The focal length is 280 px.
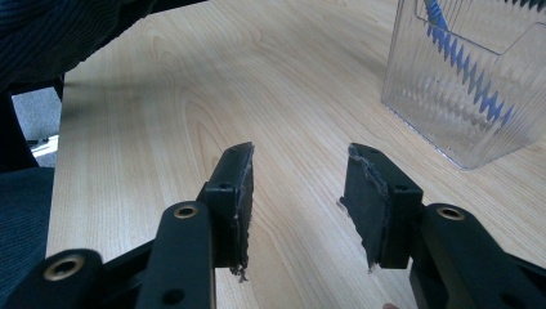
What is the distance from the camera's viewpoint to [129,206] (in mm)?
203

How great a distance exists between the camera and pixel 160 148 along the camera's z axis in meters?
0.24

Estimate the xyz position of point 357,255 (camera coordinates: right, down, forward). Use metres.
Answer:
(0.051, 0.061, 0.168)

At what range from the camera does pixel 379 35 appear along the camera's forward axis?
355 mm

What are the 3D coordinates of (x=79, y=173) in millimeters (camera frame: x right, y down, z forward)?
(-159, 16, 229)

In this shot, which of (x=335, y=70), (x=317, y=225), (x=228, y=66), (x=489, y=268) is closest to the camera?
(x=489, y=268)

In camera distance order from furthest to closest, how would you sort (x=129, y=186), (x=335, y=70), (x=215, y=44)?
(x=215, y=44) → (x=335, y=70) → (x=129, y=186)

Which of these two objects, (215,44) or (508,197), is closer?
(508,197)

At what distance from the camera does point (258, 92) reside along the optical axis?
28.8 cm

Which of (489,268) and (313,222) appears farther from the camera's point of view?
(313,222)

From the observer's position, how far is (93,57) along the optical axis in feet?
1.21

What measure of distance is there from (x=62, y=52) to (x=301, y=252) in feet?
0.77

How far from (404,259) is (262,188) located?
0.440 feet

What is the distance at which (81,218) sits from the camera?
19.9cm

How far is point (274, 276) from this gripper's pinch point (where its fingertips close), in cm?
8.3

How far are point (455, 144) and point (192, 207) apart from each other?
202 millimetres

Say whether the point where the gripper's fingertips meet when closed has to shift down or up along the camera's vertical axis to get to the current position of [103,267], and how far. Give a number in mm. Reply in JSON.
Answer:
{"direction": "down", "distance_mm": 18}

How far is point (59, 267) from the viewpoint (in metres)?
0.06

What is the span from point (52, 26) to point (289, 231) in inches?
8.72

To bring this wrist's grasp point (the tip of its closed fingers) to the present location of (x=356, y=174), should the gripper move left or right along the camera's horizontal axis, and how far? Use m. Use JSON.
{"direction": "right", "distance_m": 0.020}

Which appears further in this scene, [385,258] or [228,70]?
[228,70]

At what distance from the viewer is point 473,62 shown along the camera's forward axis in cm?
16.6

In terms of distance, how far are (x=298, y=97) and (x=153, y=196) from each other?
16.0cm

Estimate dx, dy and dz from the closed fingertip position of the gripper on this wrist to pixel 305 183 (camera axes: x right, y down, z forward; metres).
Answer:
(0.016, 0.015, 0.094)

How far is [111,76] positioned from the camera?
330mm

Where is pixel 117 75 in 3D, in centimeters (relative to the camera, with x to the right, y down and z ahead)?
(-18.4, -9.4, 33.0)
